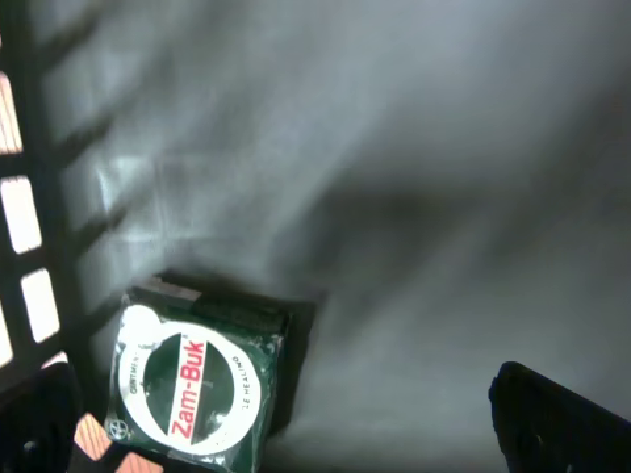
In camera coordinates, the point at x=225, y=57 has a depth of 154 millimeters.
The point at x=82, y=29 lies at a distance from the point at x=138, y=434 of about 157 millimeters.
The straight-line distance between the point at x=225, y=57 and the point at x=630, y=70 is 137 millimeters.
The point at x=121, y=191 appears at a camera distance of 167 millimeters.
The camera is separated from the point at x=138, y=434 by 162 millimeters.
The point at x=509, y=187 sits 159 millimeters from the camera.
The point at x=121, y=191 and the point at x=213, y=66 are 62 millimeters apart.
